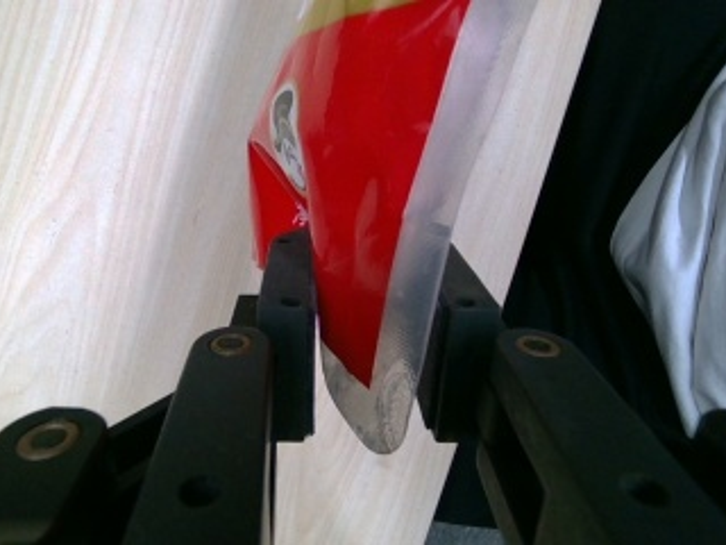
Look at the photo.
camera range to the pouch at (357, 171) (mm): 75
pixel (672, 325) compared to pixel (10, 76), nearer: pixel (10, 76)
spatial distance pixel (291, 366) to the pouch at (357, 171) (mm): 35
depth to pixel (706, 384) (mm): 312
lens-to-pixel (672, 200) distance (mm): 330
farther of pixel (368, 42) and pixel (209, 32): pixel (209, 32)
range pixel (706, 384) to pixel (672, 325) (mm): 39
